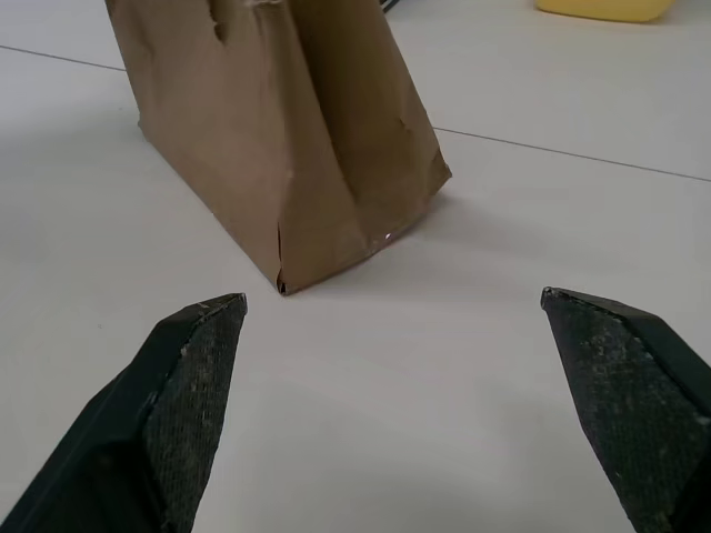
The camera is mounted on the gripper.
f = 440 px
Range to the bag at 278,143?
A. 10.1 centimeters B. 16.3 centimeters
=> B. 16.3 centimeters
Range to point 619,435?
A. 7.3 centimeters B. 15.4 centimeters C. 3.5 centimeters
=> A. 7.3 centimeters
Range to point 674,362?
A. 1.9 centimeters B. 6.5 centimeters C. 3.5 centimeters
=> B. 6.5 centimeters
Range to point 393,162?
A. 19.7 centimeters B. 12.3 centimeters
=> A. 19.7 centimeters
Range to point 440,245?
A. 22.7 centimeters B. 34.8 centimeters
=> A. 22.7 centimeters
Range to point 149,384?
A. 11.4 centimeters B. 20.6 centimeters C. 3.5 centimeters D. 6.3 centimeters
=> D. 6.3 centimeters
